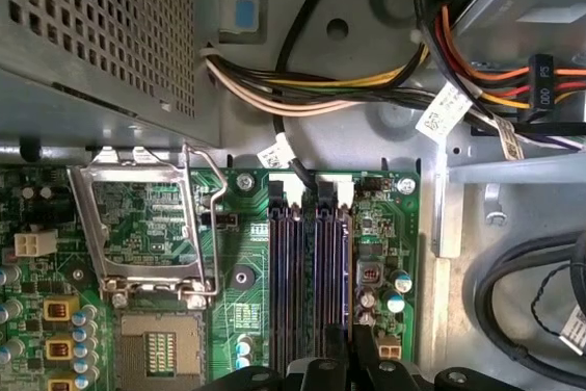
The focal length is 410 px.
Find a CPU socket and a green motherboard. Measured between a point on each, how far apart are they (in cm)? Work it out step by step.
CPU socket: at (162, 350), depth ~ 19.1 cm
Green motherboard: at (235, 293), depth ~ 18.9 cm
Gap across the image ~ 4.4 cm
Depth gap = 19.1 - 18.9 = 0.2 cm
Straight-line distance = sqrt(gap across the image**2 + depth gap**2) = sqrt(4.4**2 + 0.2**2) = 4.4 cm
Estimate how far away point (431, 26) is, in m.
0.133
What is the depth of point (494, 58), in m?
0.168
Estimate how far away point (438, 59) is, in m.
0.136
